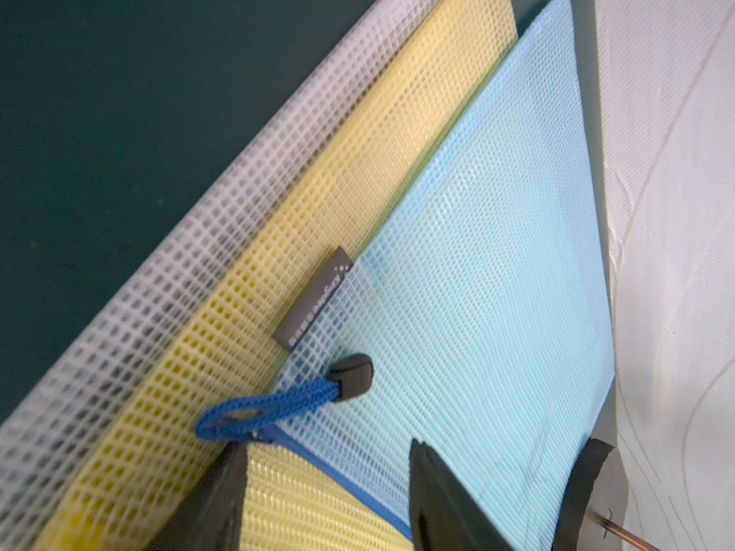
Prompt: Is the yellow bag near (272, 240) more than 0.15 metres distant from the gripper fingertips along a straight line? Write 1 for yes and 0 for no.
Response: 0

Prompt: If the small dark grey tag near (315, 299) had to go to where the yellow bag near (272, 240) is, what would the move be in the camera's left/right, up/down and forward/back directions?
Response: Left: 0.012 metres / up: 0.016 metres / back: 0.009 metres.

